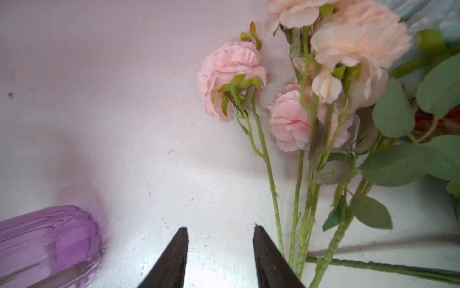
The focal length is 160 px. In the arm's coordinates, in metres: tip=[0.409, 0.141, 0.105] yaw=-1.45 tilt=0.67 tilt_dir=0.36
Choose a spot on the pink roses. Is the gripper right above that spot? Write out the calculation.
Pink roses: pixel (231, 74)
Spot straight below the gripper: (233, 206)
Error right in the picture ≈ 0.005 m
Error up in the picture ≈ 0.120 m
Picture right, in the arm's axes = (cos(yaw), sin(yaw)) = (cos(-1.45), sin(-1.45)) = (0.121, -0.993)
Picture up, in the arm's axes = (-sin(yaw), cos(yaw)) = (0.993, 0.121)
Move = error right · picture right + error up · picture up = 0.005 · (0.121, -0.993) + 0.120 · (0.993, 0.121) = (0.120, 0.010) m
New position = tip + move = (0.409, 0.141) + (0.120, 0.010) = (0.529, 0.151) m
Length of the move = √(0.120² + 0.010²) = 0.120 m
Lined up (within 0.02 m)? 0.120 ≥ 0.02, so no
